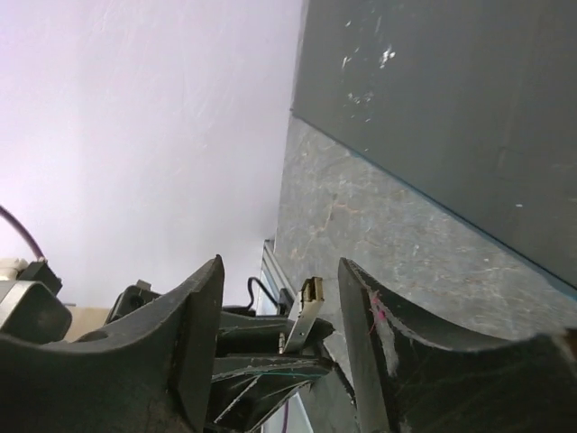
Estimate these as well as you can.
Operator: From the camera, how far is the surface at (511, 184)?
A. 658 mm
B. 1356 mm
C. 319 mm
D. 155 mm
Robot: D
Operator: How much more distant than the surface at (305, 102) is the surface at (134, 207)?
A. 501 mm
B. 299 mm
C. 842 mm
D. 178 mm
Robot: B
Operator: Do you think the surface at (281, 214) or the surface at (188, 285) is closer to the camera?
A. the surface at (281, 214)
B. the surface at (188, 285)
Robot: B
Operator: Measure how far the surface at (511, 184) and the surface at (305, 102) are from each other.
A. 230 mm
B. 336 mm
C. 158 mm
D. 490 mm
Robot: B
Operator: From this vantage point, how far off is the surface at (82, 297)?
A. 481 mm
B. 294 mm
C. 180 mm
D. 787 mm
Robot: D
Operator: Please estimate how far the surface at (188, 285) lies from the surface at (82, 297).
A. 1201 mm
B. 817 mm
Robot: B
